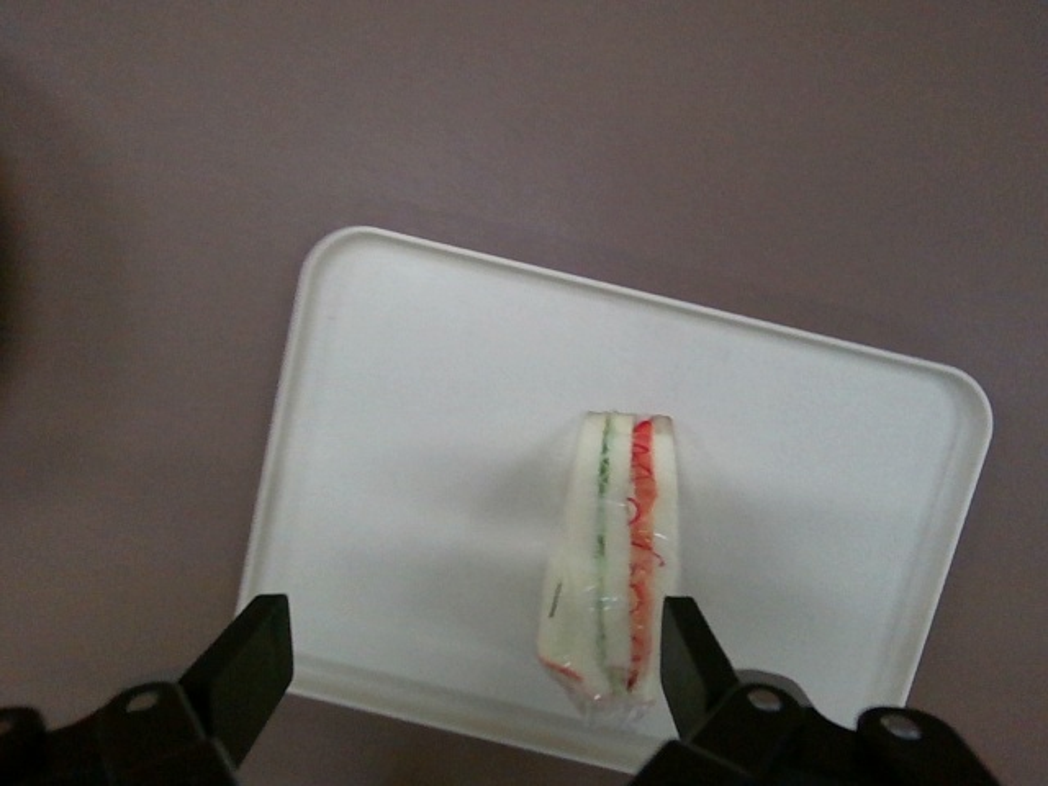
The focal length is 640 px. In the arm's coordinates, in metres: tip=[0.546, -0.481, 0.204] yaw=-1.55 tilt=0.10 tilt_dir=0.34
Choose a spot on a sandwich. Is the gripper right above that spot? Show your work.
Sandwich: pixel (614, 555)
Going straight down, the gripper lands at: (515, 469)
Offset right in the picture ≈ 0.052 m
Offset up in the picture ≈ -0.040 m
Picture right, in the arm's axes = (cos(yaw), sin(yaw)) = (cos(-1.55), sin(-1.55)) = (0.021, -1.000)
Picture up, in the arm's axes = (-sin(yaw), cos(yaw)) = (1.000, 0.021)
Move = offset right × picture right + offset up × picture up = 0.052 × (0.021, -1.000) + (-0.040) × (1.000, 0.021) = (-0.039, -0.053) m
New position = tip + move = (0.546, -0.481) + (-0.039, -0.053) = (0.507, -0.534) m
Length of the move = √((-0.039)² + (-0.053)²) = 0.066 m
Lined up (within 0.02 m)? 0.066 ≥ 0.02, so no
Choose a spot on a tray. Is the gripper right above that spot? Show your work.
Tray: pixel (408, 408)
Going straight down, the gripper lands at: (515, 469)
Offset right in the picture ≈ -0.059 m
Offset up in the picture ≈ 0.035 m
Picture right, in the arm's axes = (cos(yaw), sin(yaw)) = (cos(-1.55), sin(-1.55)) = (0.021, -1.000)
Picture up, in the arm's axes = (-sin(yaw), cos(yaw)) = (1.000, 0.021)
Move = offset right × picture right + offset up × picture up = -0.059 × (0.021, -1.000) + 0.035 × (1.000, 0.021) = (0.034, 0.060) m
New position = tip + move = (0.546, -0.481) + (0.034, 0.060) = (0.580, -0.421) m
Length of the move = √(0.034² + 0.060²) = 0.069 m
Lined up (within 0.02 m)? 0.069 ≥ 0.02, so no
